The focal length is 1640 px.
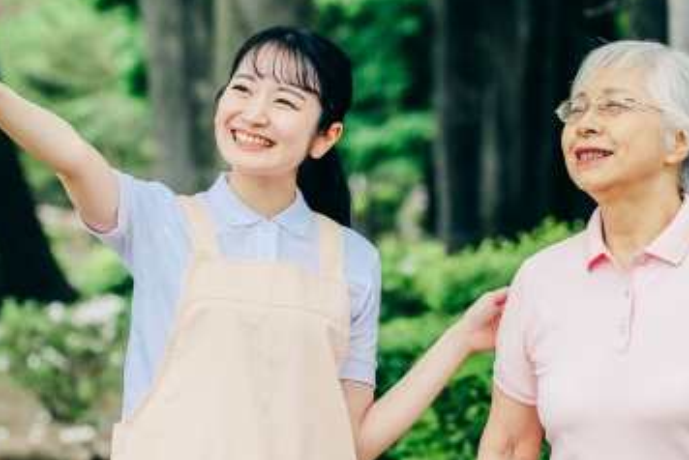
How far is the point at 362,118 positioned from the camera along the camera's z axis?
25573mm

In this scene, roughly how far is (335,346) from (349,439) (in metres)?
0.17

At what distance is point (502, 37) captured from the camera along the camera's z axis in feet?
42.9

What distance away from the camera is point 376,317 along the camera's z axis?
3.18 meters

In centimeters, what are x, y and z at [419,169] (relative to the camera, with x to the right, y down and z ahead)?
(134, -110, 2951)

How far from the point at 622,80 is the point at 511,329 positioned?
51cm

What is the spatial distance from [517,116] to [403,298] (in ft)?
15.2

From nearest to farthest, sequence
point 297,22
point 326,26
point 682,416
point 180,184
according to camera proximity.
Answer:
point 682,416, point 297,22, point 180,184, point 326,26

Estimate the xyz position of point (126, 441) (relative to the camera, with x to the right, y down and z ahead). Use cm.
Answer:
(-39, 38, 294)

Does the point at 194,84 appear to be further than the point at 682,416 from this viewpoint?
Yes

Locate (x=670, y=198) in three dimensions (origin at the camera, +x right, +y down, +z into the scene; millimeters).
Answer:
(602, -59, 3044)

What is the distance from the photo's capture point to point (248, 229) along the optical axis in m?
3.10

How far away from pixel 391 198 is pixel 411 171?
1518 mm

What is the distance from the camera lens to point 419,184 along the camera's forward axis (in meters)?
34.7

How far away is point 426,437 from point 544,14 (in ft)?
25.3

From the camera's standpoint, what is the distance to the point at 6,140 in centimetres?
1693

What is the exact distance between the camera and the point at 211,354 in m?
2.94

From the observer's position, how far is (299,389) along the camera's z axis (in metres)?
2.97

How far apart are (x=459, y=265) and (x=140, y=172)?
29340 millimetres

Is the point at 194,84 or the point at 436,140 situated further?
the point at 436,140

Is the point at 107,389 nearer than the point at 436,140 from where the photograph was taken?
Yes

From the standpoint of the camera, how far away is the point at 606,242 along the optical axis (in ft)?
10.00

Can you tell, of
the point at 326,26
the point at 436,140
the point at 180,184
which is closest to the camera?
the point at 180,184
